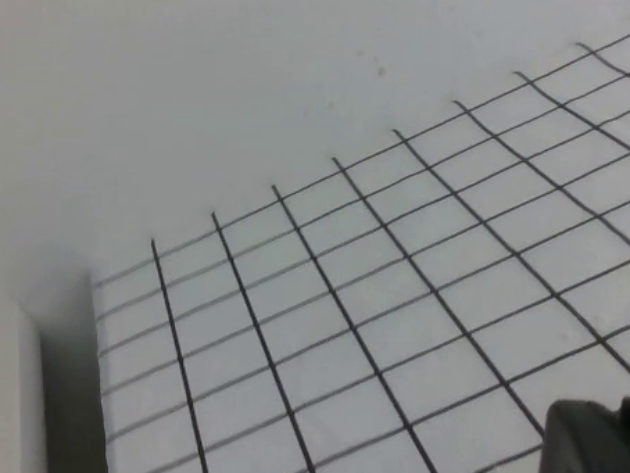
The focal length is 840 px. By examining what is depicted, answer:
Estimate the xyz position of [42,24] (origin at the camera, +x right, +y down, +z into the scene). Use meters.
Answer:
(-0.166, -0.130, 0.509)

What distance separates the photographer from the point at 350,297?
19.16 inches

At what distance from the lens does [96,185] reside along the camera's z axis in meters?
0.57

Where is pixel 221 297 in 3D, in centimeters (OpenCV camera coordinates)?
(-5.9, 3.9, 52.8)

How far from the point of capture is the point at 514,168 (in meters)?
0.54

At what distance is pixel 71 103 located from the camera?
0.54 m

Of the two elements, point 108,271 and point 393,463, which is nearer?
point 393,463

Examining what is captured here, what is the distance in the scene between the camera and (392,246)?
0.51 meters

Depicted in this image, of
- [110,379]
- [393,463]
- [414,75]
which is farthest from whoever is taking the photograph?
[414,75]

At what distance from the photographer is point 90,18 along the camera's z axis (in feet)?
1.70

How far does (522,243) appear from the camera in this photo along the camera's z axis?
0.48 m

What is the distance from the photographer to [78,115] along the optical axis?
1.790ft

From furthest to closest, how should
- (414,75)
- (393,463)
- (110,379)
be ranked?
(414,75) → (110,379) → (393,463)

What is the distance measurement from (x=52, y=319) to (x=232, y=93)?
216 mm

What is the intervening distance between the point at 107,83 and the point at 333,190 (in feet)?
0.55

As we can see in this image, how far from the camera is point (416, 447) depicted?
0.39 metres

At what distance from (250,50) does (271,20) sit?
24mm

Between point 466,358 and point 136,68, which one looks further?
point 136,68

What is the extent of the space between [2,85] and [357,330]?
270mm

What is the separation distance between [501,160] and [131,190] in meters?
0.25

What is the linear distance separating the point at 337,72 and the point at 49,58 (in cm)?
19.5

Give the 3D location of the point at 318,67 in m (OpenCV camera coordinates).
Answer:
(0.002, -0.118, 0.585)

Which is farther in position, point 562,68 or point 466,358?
point 562,68
